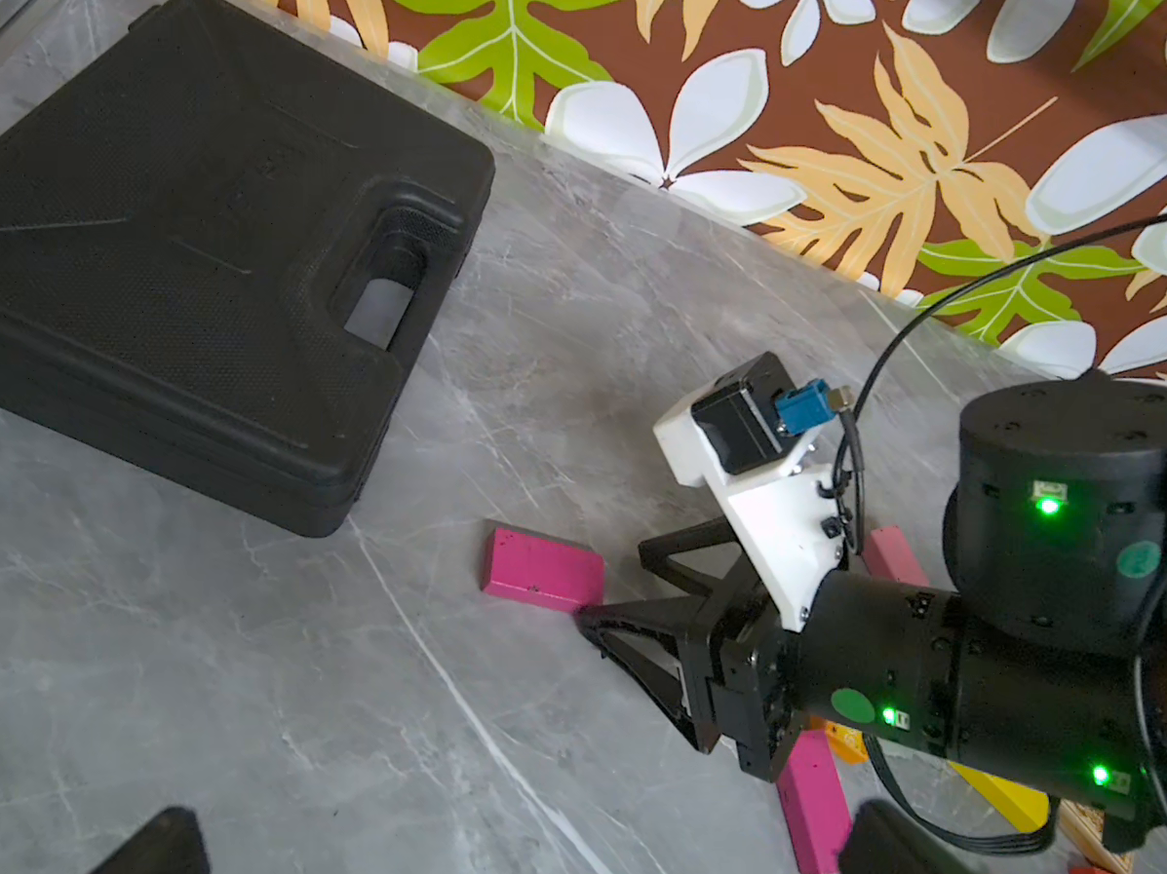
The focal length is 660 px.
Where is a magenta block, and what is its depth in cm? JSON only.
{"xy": [541, 572], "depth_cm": 32.3}
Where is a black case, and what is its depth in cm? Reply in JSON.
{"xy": [126, 280], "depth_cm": 25.6}
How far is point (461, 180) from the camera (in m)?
0.35
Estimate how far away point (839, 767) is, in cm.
35.4
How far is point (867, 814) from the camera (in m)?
0.09
